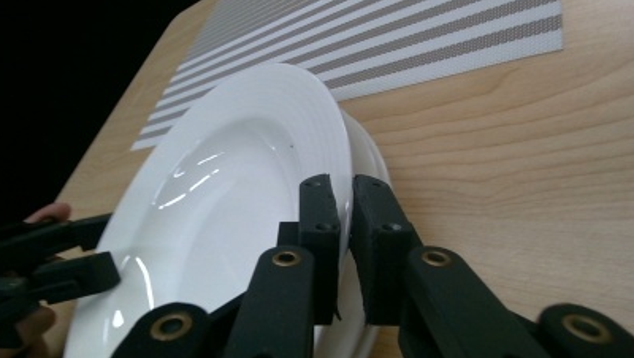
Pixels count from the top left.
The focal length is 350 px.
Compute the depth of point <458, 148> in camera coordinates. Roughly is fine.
roughly 0.18 m
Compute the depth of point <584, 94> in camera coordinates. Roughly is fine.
roughly 0.15 m
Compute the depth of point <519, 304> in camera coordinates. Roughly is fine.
roughly 0.13 m
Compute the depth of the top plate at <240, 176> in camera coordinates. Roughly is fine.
roughly 0.22 m
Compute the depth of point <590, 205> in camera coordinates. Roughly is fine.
roughly 0.13 m
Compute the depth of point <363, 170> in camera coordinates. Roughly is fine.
roughly 0.13 m
